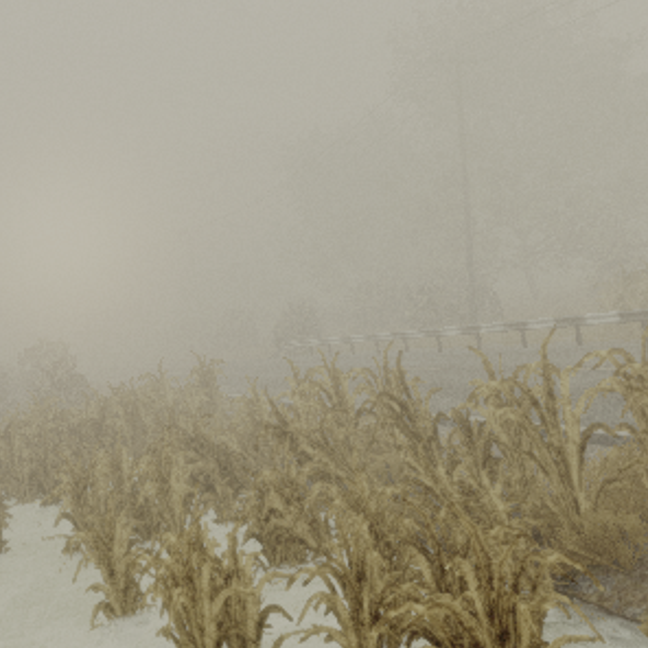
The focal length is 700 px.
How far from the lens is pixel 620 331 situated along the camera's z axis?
2223cm

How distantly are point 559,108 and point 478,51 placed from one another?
5.13m

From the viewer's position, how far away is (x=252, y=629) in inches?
225

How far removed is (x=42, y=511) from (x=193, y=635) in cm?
930

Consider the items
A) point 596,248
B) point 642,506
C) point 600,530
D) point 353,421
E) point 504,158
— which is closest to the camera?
point 600,530

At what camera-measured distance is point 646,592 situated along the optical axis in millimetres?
5944

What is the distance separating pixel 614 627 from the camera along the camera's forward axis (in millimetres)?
5830

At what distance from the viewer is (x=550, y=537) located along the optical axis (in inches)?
271

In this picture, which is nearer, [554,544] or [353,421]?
[554,544]

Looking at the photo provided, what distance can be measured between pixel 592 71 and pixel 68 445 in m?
35.0

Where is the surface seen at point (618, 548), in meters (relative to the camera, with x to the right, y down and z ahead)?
(2.35, 1.90, 6.28)

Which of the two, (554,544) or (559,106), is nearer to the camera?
(554,544)

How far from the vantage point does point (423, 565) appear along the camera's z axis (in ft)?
16.2

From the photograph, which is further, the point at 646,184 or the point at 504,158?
the point at 504,158

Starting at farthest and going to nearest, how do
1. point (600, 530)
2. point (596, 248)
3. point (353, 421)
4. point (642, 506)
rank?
point (596, 248) → point (353, 421) → point (642, 506) → point (600, 530)

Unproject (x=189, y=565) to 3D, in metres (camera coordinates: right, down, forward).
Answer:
(-1.08, 1.93, 5.32)

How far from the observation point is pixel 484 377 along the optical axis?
16.6 metres

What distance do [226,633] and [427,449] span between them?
145 inches
